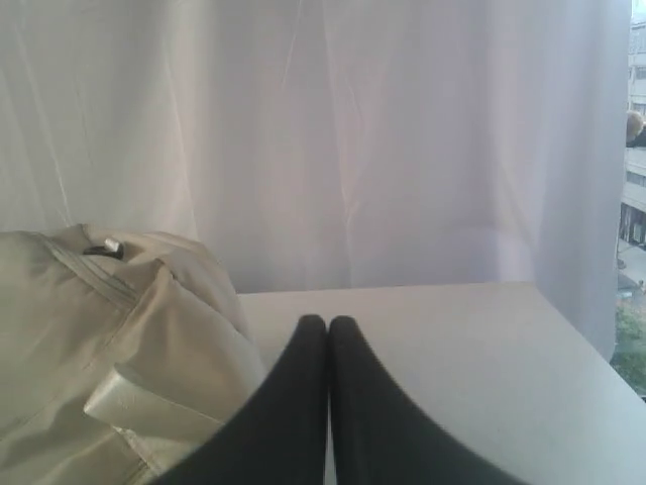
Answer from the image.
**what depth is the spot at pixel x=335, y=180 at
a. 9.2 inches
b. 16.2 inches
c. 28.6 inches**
c.

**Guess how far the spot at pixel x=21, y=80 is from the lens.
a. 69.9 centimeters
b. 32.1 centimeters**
a.

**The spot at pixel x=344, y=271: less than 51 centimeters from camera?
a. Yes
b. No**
b.

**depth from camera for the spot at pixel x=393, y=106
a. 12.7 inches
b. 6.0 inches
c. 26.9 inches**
c.

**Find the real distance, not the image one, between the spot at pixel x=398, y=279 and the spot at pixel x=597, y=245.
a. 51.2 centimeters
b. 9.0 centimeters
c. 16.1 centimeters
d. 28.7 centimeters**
d.

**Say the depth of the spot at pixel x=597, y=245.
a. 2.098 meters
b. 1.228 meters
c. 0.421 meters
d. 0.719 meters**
d.

